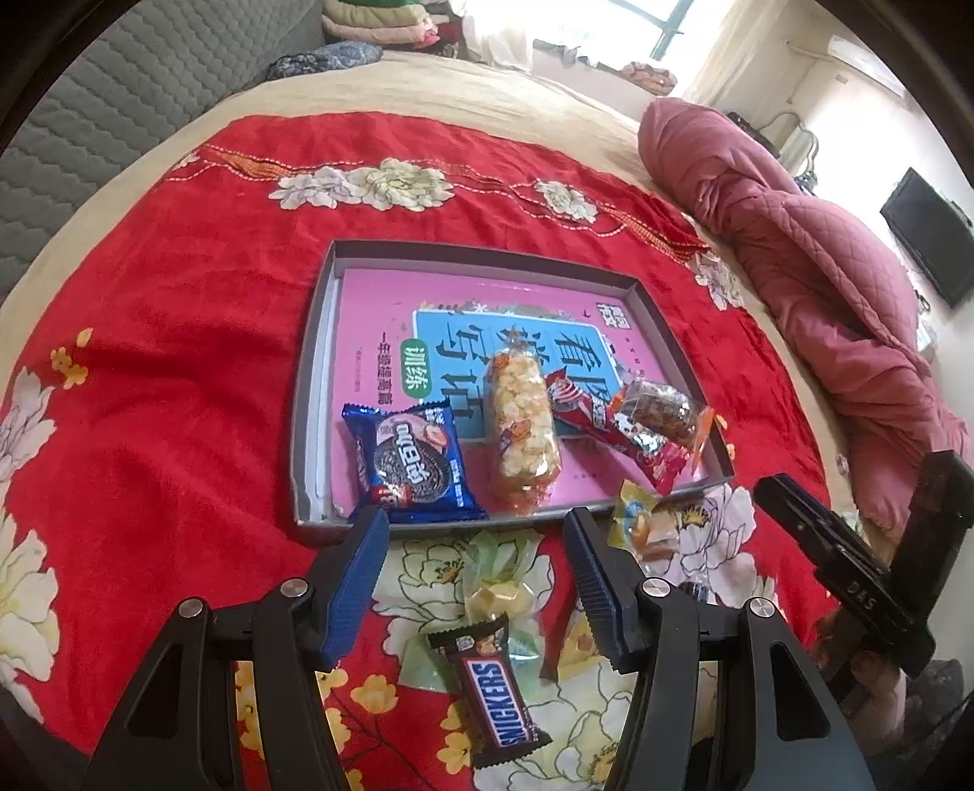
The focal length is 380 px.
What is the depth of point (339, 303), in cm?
26.0
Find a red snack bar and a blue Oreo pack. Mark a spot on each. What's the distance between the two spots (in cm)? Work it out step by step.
Red snack bar: pixel (661, 460), depth ~ 21.8 cm
Blue Oreo pack: pixel (411, 462), depth ~ 19.0 cm
Difference in the image plane ~ 15.0 cm
Depth difference = 21.8 - 19.0 = 2.8 cm
Distance = sqrt(difference in the image plane**2 + depth difference**2) = sqrt(15.0**2 + 2.8**2) = 15.3 cm
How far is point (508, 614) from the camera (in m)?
0.172
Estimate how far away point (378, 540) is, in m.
0.104
